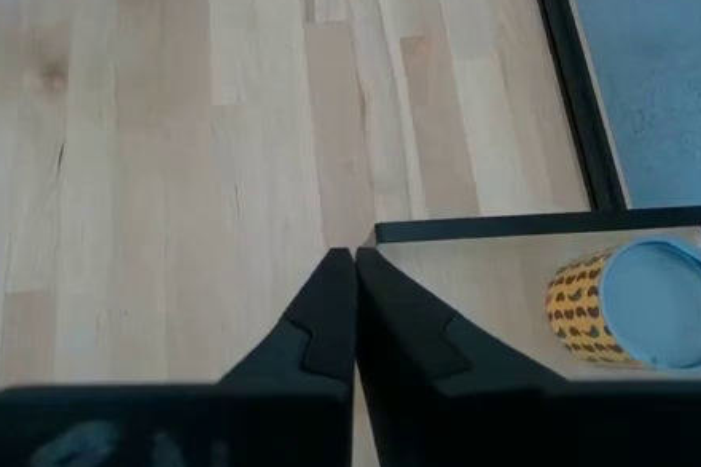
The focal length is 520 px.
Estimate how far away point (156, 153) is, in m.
0.48
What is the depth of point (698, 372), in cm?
22.9
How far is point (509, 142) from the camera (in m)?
0.48
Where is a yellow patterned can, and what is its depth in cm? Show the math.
Pixel: (639, 298)
Endpoints: (640, 239), (640, 367)
Span in the image = 367 − 239 = 128 px
Physical span ≈ 6.0 cm
Distance = focal length × physical span / span in the image = 520 × 6.0 / 128 = 24.4 cm
